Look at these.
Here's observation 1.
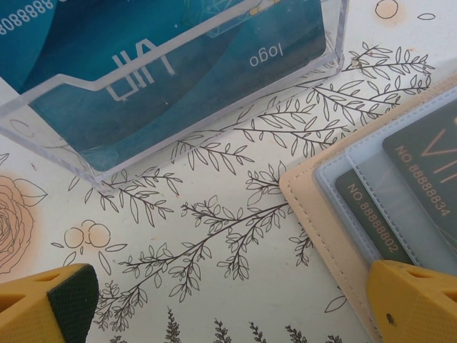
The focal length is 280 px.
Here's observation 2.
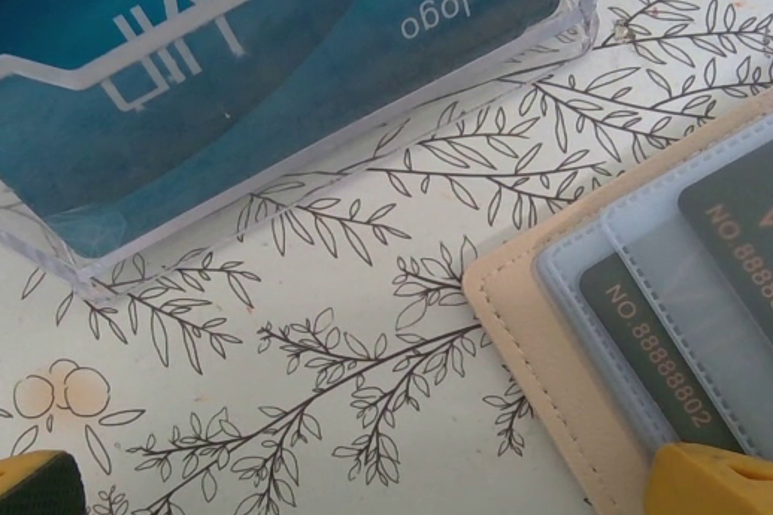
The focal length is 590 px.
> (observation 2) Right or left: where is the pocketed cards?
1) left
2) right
2) right
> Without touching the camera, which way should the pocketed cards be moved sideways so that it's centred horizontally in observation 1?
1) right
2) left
2) left
